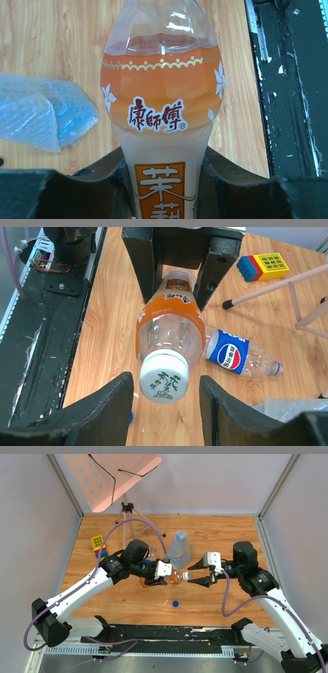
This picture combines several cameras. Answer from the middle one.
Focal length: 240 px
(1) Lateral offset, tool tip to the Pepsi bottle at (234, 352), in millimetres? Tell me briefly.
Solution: Around 126 mm to the right.
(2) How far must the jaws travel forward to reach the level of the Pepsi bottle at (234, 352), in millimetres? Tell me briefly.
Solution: 229 mm along the approach axis.
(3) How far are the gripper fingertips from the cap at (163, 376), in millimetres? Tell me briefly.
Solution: About 10 mm from the cap at (163, 376).
